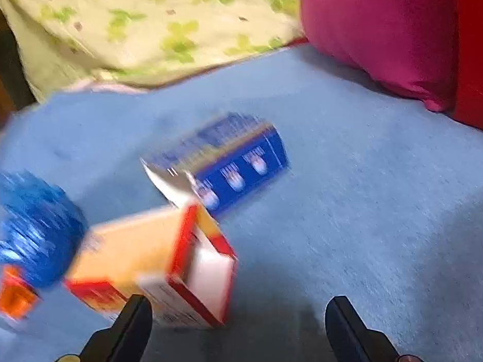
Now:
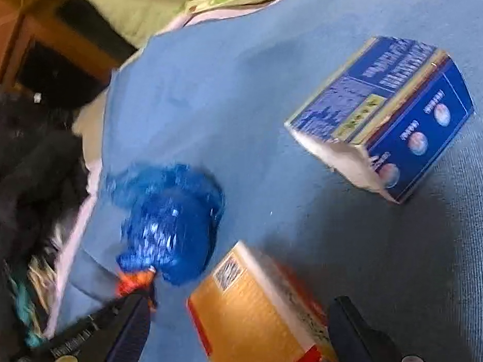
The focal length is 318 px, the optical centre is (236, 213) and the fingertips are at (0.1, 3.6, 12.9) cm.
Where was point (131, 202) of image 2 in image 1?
[15, 205]
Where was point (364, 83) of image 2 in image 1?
[205, 139]
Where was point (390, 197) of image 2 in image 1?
[207, 213]
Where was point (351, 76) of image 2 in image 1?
[198, 135]
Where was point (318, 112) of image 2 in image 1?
[167, 155]
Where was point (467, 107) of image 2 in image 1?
[281, 162]
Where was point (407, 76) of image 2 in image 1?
[237, 136]
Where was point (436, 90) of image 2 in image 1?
[256, 146]
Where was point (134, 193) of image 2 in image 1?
[19, 198]
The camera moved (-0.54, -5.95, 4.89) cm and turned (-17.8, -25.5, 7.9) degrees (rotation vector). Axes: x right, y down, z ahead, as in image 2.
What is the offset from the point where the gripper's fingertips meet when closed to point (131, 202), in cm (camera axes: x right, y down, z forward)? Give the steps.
Same point in image 1: (15, 205)
Lens distortion: too large to triangulate
Depth by eye ≈ 24.5 cm
Right of the camera ≈ -8.4 cm
Down from the camera ≈ -0.9 cm
Offset = (right, down, depth) − fingertips = (-8.4, -0.9, 24.5) − (0.1, 3.6, 12.9) = (-8.5, -4.5, 11.6) cm
If I closed now, would that point be between the fingertips? no
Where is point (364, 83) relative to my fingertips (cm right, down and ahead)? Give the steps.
Same point in image 1: (205, 139)
Lens distortion: too large to triangulate
Depth by eye ≈ 15.0 cm
Right of the camera ≈ 6.9 cm
Down from the camera ≈ -7.0 cm
Offset = (right, down, depth) − fingertips = (6.9, -7.0, 15.0) − (0.1, 3.6, 12.9) = (6.8, -10.6, 2.1) cm
If I closed now, would that point be between the fingertips? no
